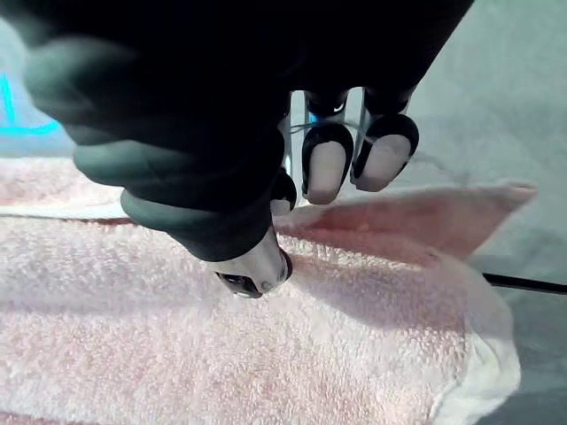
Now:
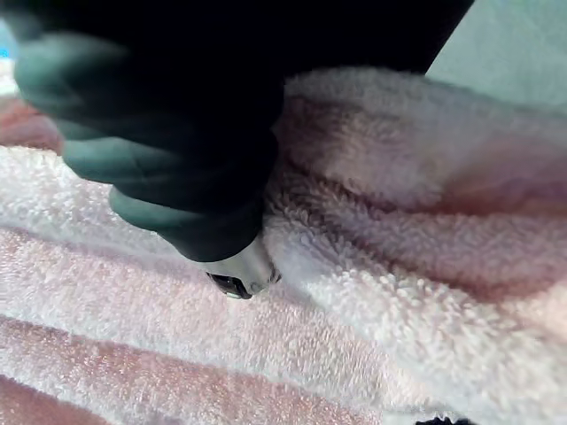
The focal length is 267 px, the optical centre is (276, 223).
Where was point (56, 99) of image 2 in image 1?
on the gripper
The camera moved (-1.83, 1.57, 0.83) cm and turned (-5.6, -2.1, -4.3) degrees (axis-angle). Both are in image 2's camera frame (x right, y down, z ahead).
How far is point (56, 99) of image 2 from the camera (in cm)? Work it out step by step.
Same point in image 1: it moves with the camera, so can't triangulate
Depth ~ 4.1 cm
